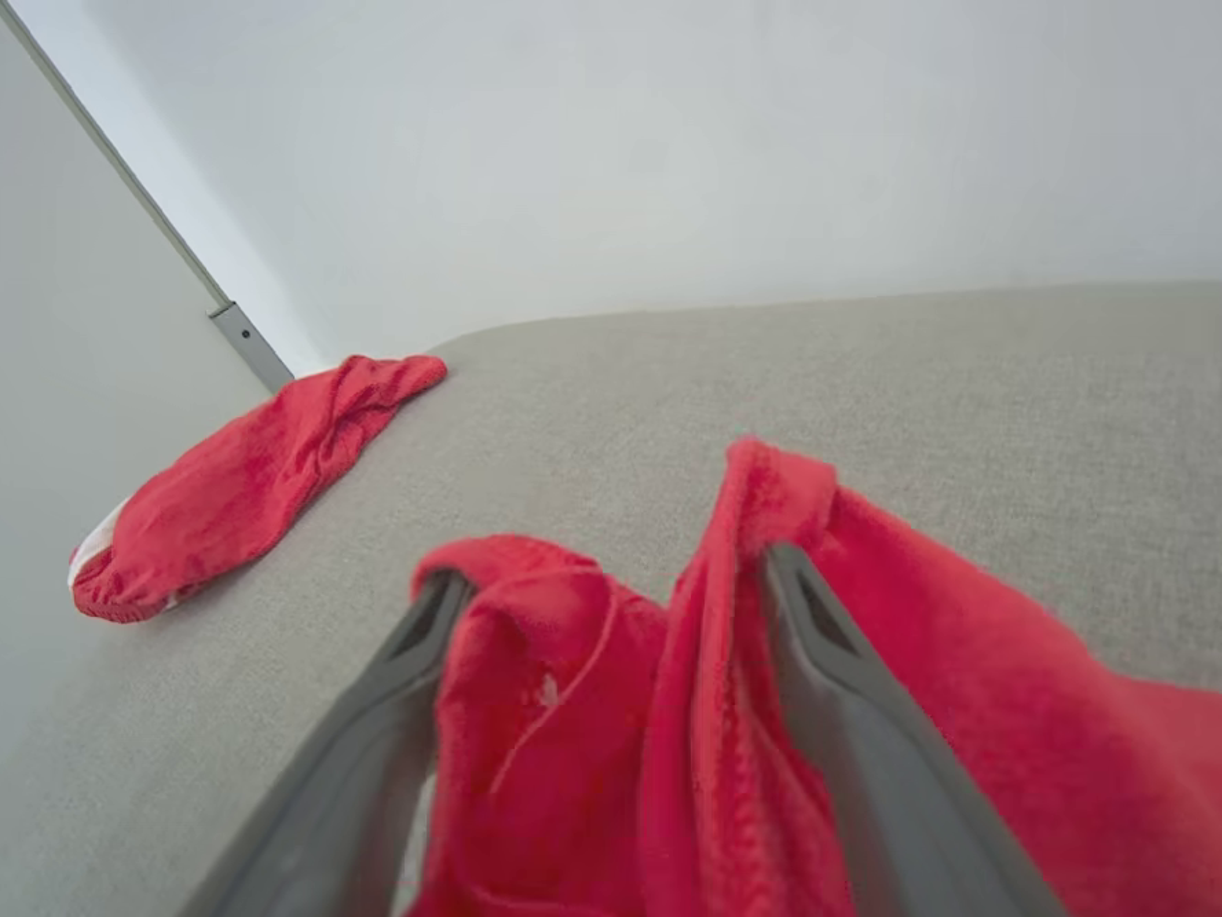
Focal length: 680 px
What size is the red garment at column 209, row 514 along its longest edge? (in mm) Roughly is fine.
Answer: ~249 mm
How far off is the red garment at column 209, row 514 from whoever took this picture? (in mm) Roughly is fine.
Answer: ~373 mm
